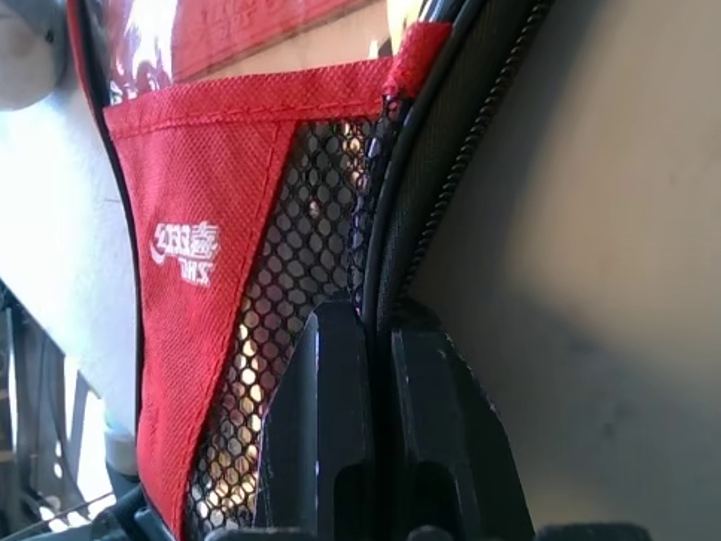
How far from the camera would you say the point at (401, 67) is? Measure in centimeters. -> Around 10.4 cm.
The point at (239, 70) — depth? Measure in centimeters. -> Around 14.6 cm.
Find which of the point at (225, 14) and the point at (578, 343) lies farther from the camera. -> The point at (225, 14).
What's the distance to the point at (319, 182) from the camera position? Measure in centimeters. -> Around 12.7 cm.
